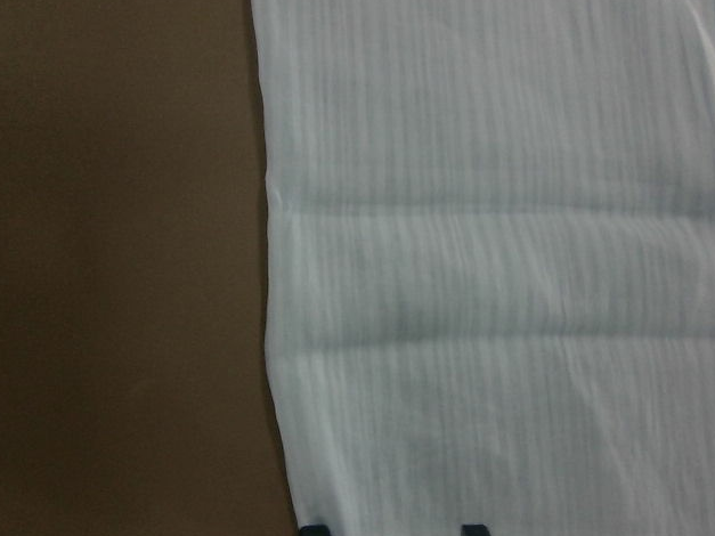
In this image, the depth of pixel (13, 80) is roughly 16.5 cm.
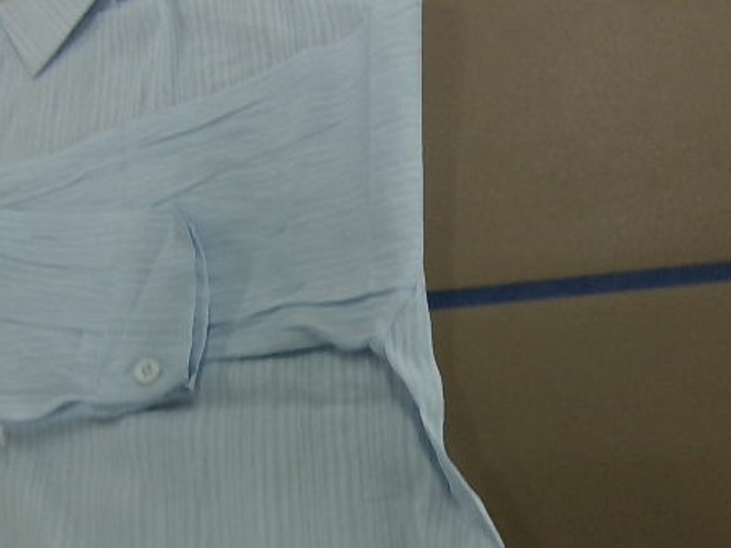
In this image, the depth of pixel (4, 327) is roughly 39.7 cm.
